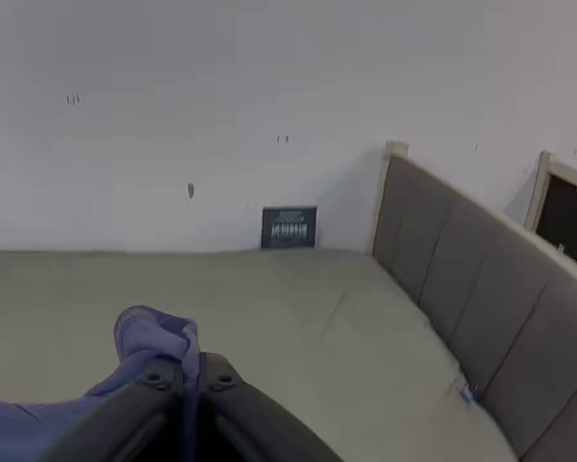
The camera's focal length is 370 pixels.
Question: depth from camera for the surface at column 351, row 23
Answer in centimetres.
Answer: Around 93.5 cm

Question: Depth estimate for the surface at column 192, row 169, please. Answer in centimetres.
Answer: Around 101.4 cm

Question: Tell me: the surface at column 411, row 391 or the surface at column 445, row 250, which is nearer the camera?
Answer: The surface at column 411, row 391

